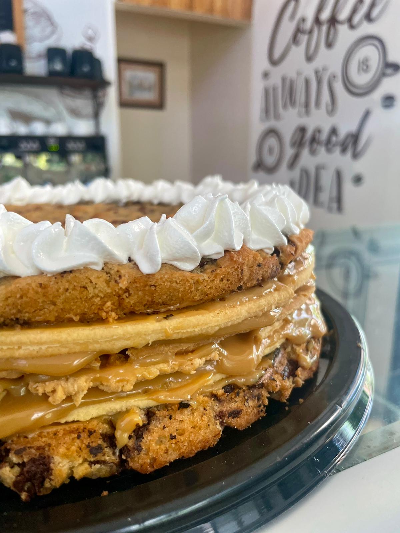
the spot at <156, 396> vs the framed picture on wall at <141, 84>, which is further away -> framed picture on wall at <141, 84>
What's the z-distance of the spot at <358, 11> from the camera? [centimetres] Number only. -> 229.0
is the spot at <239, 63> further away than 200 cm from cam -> yes
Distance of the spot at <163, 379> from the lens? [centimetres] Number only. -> 111.4
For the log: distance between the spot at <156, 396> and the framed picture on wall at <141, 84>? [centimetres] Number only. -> 274.9
